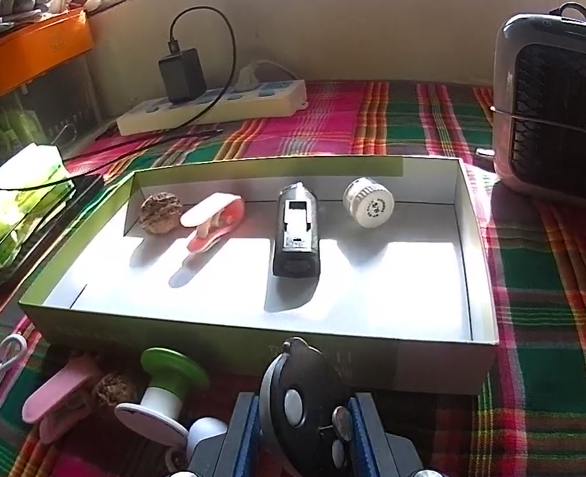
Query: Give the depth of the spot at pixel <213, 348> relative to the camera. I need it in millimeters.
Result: The spot at pixel <213, 348> lies at roughly 162 mm from the camera.
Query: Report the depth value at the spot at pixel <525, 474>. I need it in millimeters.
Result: The camera sees the spot at pixel <525, 474> at a depth of 114 mm.
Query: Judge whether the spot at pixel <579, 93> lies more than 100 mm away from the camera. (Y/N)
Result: Y
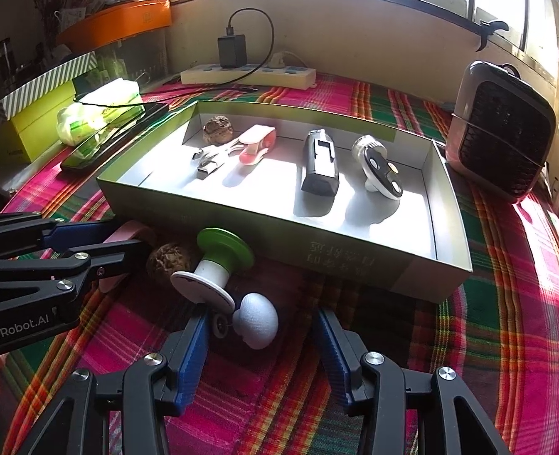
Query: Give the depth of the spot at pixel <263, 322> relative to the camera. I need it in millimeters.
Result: The spot at pixel <263, 322> lies at roughly 103 mm from the camera.
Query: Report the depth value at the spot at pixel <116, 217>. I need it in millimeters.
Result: The camera sees the spot at pixel <116, 217> at a depth of 170 mm.
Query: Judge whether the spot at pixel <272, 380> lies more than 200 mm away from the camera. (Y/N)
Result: N
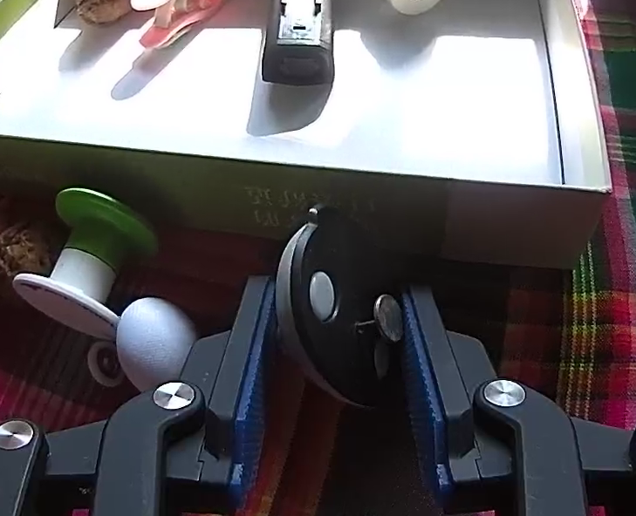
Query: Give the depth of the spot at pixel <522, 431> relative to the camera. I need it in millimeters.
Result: The spot at pixel <522, 431> lies at roughly 75 mm from the camera.
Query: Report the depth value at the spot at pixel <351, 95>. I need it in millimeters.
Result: The camera sees the spot at pixel <351, 95> at a depth of 182 mm.
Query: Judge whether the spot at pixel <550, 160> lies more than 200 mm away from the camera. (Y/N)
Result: N
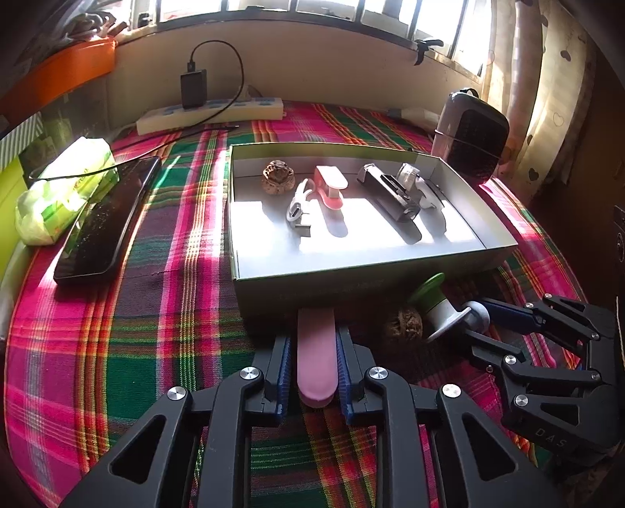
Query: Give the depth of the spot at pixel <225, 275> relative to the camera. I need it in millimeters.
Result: The spot at pixel <225, 275> lies at roughly 145 mm from the camera.
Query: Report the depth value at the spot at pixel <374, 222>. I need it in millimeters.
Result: The camera sees the spot at pixel <374, 222> at a depth of 197 mm.
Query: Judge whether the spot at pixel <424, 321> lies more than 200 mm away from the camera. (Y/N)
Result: N
